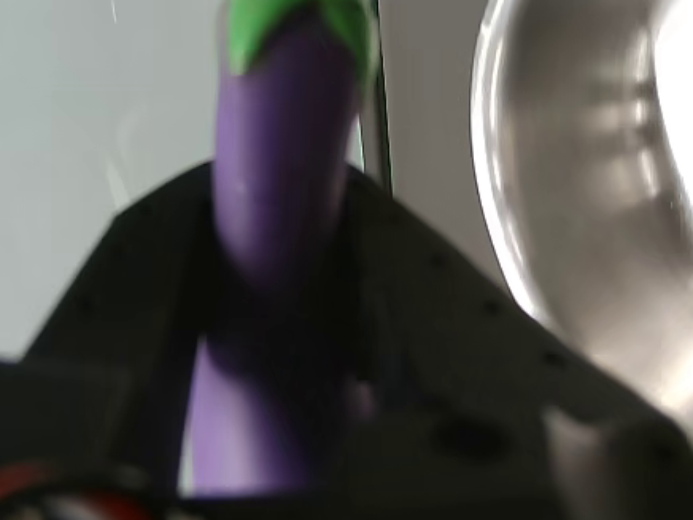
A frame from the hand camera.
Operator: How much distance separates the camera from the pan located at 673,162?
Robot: I'd estimate 27.9 centimetres.
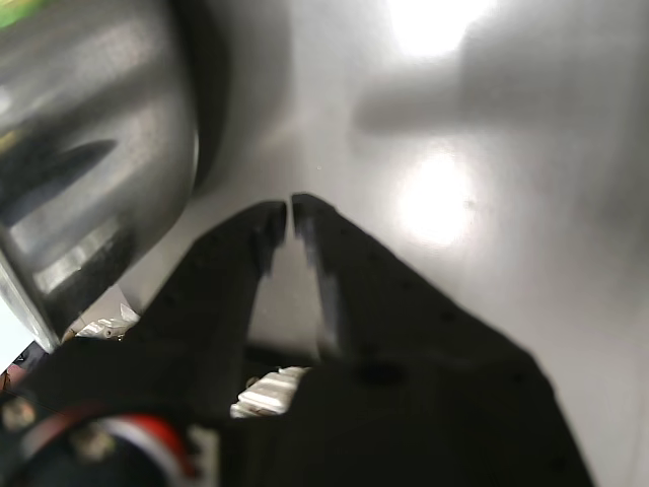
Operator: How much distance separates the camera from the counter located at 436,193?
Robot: I'd estimate 13.5 centimetres.
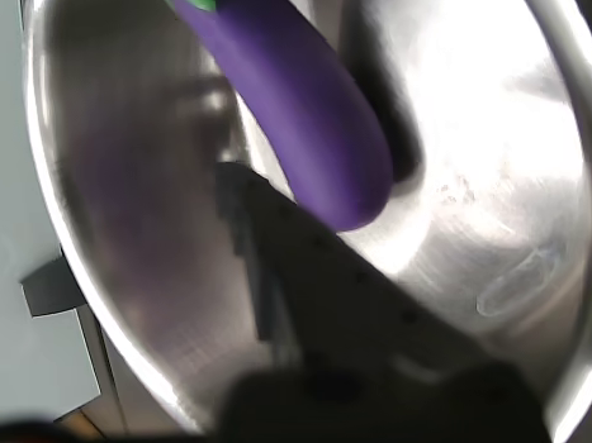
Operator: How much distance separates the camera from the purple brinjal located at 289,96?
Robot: I'd estimate 17.7 centimetres.
